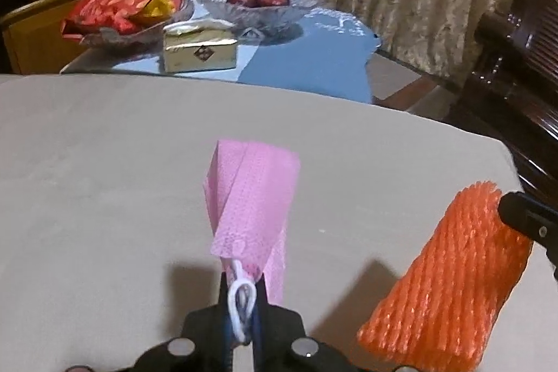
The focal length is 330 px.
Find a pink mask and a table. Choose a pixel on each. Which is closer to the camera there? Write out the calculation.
Pink mask: at (253, 214), depth ≈ 12.6 cm
Table: at (23, 200), depth ≈ 32.1 cm
Compare the depths: 12.6 < 32.1
Closer: pink mask
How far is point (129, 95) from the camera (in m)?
0.47
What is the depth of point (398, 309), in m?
0.16
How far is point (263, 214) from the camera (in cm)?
12.7
